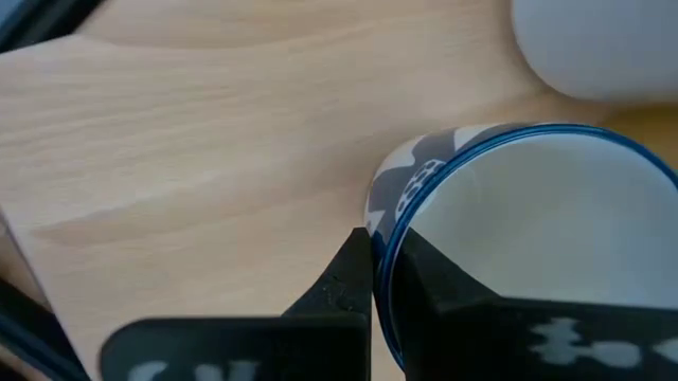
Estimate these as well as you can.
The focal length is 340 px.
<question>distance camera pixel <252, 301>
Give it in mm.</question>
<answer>203mm</answer>
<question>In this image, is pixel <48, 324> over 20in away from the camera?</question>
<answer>no</answer>
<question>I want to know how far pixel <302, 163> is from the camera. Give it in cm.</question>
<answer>18.9cm</answer>
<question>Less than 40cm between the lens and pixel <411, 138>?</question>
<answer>yes</answer>
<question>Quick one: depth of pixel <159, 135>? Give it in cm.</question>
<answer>18.0cm</answer>
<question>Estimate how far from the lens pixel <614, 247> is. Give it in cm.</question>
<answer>11.5cm</answer>
